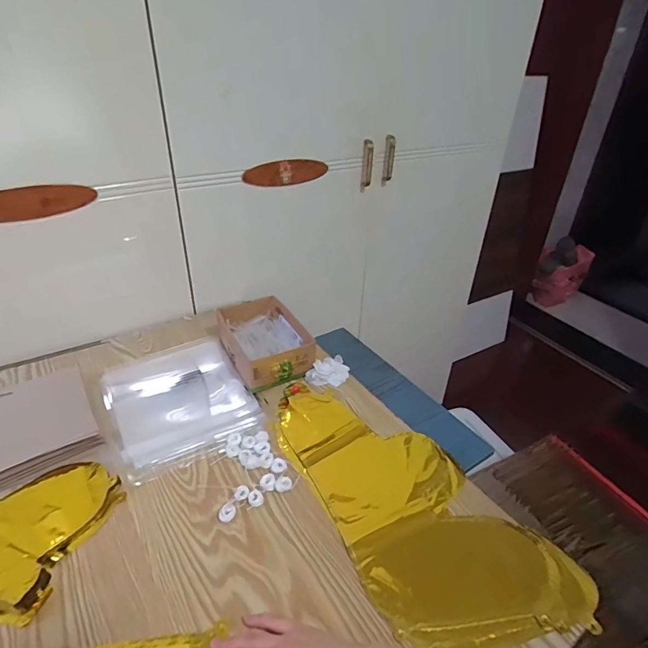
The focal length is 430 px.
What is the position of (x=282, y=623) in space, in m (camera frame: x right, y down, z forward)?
(-0.042, 0.306, 0.440)

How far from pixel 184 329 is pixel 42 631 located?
21.42 inches

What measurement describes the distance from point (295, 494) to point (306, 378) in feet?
0.759

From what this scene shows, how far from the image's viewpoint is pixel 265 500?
571mm

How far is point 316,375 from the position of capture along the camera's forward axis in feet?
2.513

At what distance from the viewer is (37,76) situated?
0.655 m

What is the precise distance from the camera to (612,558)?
2.739ft

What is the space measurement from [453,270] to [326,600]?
4.342 feet

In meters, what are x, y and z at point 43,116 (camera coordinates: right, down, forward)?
(-0.447, -0.330, 0.685)

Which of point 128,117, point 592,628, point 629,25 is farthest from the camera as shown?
point 629,25

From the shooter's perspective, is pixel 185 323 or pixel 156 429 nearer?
pixel 156 429

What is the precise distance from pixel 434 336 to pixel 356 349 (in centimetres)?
97.2

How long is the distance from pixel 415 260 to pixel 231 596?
1.338 metres

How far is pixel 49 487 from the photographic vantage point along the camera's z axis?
1.856 feet

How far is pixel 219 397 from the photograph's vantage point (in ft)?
2.421

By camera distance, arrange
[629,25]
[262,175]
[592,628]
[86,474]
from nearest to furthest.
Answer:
[592,628] → [86,474] → [262,175] → [629,25]

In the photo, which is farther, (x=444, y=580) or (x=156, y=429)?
(x=156, y=429)

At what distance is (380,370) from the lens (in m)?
0.834

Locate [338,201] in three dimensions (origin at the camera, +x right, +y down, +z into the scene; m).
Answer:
(0.038, -0.324, 1.138)

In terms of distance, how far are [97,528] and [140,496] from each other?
0.191ft

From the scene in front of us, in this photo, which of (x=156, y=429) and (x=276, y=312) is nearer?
(x=156, y=429)

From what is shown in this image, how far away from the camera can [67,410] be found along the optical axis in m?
0.666

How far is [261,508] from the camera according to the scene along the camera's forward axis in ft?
1.840
